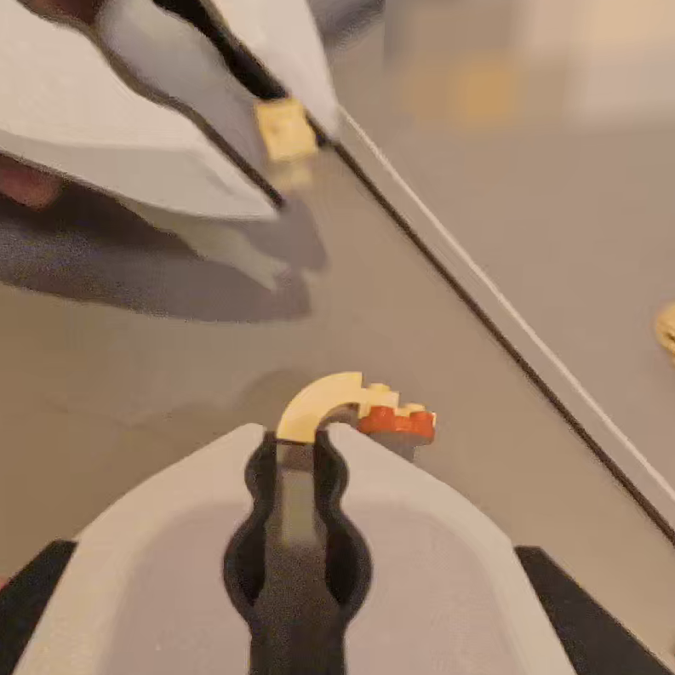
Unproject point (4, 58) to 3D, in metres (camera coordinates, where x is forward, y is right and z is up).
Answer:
(0.130, -0.059, 0.047)

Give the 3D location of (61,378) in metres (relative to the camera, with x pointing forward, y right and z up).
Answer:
(0.189, -0.077, -0.013)

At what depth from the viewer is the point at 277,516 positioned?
16.4 centimetres

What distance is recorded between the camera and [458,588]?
8.4 centimetres

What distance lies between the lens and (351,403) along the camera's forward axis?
142 millimetres

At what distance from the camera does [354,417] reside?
0.145 meters

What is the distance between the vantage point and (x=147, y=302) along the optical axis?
0.198 metres

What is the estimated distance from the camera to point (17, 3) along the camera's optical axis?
13.0 cm

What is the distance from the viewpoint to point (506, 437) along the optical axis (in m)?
0.169

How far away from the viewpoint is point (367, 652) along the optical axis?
0.240 ft

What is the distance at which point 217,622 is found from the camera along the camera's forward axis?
7.6cm

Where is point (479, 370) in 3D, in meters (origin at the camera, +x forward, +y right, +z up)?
(0.178, 0.036, -0.010)
